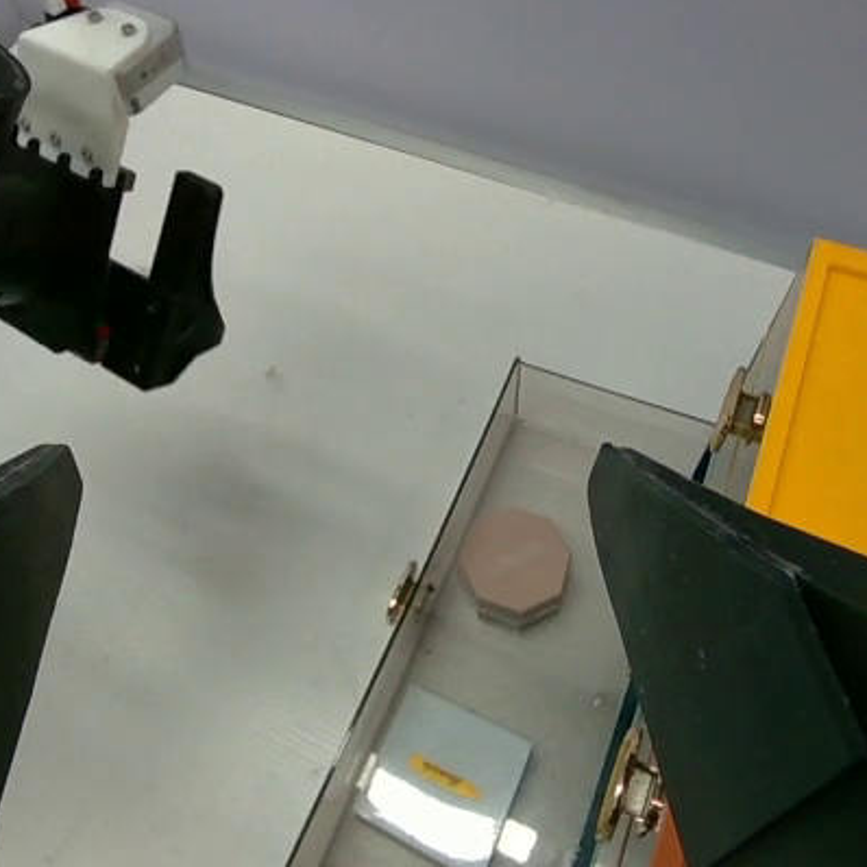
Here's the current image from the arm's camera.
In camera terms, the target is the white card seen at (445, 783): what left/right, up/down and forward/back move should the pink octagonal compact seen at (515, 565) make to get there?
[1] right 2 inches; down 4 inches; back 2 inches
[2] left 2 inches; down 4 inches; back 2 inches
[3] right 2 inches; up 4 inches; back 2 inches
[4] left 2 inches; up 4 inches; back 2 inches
[2]
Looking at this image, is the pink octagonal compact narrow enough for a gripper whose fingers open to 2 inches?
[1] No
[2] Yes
[1]
